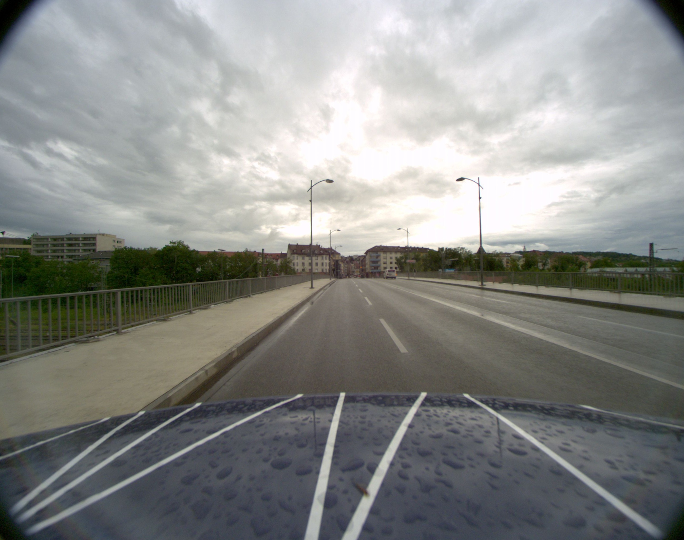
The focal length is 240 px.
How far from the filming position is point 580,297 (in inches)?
445

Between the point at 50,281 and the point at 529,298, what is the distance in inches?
4420

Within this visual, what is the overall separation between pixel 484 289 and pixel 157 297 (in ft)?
62.1

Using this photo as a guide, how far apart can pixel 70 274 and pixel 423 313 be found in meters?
103

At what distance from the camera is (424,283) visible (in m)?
25.8

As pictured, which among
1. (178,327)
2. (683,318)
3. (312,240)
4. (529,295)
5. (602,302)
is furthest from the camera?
(312,240)

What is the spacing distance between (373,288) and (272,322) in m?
13.9

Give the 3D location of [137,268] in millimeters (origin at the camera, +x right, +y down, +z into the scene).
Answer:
(-67492, -1419, 78831)

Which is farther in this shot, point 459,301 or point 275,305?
point 459,301

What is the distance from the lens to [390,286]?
70.2 ft

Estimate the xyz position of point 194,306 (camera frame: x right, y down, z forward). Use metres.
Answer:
(-5.00, 1.13, 8.04)

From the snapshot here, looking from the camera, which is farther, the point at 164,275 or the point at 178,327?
the point at 164,275

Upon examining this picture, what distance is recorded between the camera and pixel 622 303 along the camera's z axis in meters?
9.48

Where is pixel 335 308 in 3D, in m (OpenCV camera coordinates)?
(-0.34, 1.54, 10.30)

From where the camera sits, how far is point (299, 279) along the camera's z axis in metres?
25.6

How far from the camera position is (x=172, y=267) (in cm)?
7941

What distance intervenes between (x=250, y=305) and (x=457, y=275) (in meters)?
25.3

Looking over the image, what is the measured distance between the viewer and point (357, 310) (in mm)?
9849

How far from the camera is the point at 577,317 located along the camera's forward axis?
7781 mm

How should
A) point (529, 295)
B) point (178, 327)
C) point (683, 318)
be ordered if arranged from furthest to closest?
point (529, 295), point (683, 318), point (178, 327)

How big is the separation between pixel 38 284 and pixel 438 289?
4312 inches

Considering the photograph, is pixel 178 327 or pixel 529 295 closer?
pixel 178 327

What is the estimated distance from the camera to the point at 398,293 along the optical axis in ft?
50.0
